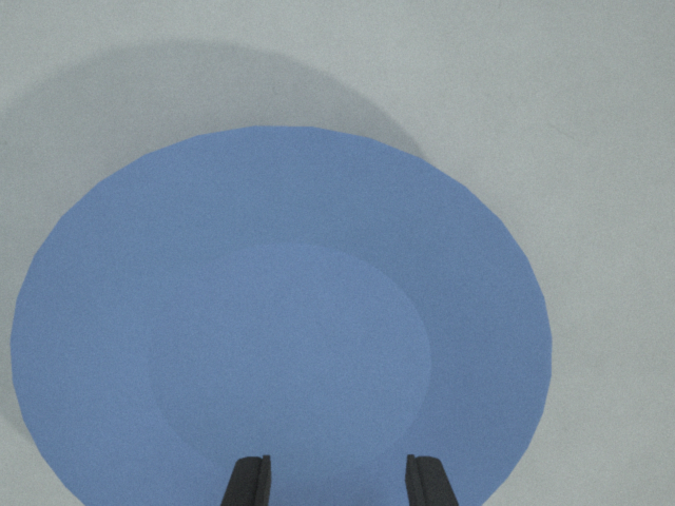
Give me the range from the camera to the plate at (280, 327). (Unit: cm) Round it. Don't use digits.
Answer:
twenty-one centimetres
Estimate how far the spot at pixel (516, 233) lies from the plate at (280, 327) in the physical scene. (Unit: cm) Round it. Don't use digits.
Answer:
eleven centimetres
Are the camera and the spot at pixel (197, 451) separated by more than 11 centimetres? Answer yes or no.
Answer:
yes
